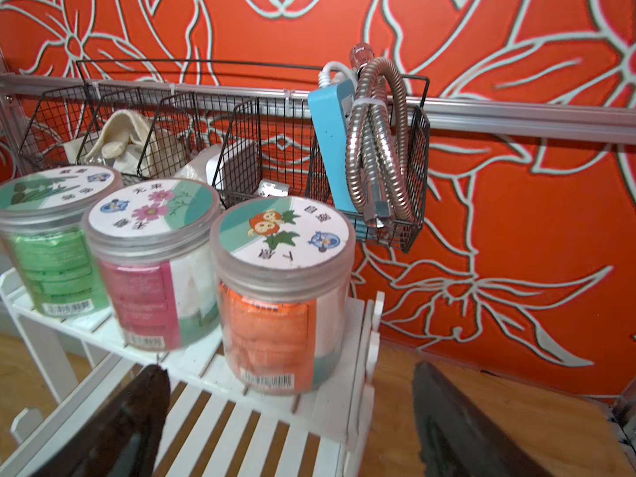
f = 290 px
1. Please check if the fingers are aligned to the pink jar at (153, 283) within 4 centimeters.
nope
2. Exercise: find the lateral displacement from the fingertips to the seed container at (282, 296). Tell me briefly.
Roughly 0.4 centimeters to the left.
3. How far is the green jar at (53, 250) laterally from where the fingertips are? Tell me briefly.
About 16.1 centimeters to the left, I think.
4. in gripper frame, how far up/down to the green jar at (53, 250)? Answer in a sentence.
It's 2.4 centimeters down.
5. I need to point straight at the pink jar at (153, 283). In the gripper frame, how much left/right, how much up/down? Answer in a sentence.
Shift 8.1 centimeters to the left and 2.6 centimeters down.
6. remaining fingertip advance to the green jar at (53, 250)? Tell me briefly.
Close to 10.5 centimeters.
